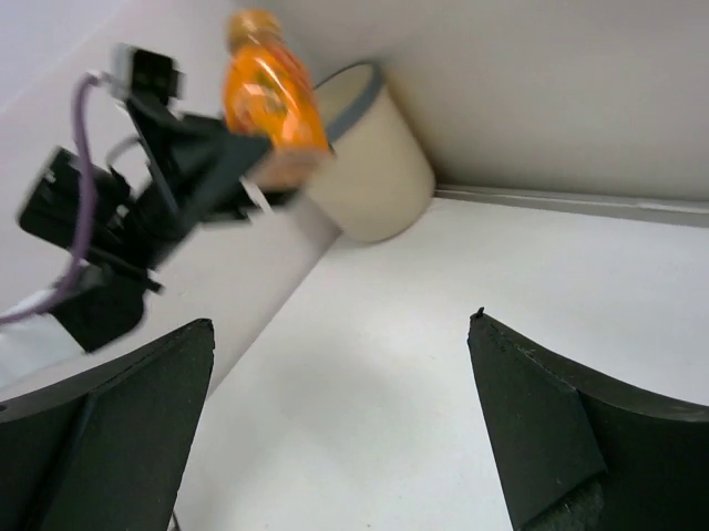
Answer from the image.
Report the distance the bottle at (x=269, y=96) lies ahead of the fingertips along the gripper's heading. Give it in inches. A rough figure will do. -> 7
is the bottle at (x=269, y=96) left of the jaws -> Yes
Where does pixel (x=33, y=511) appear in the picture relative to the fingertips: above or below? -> Below
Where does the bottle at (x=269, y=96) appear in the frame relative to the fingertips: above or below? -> Above
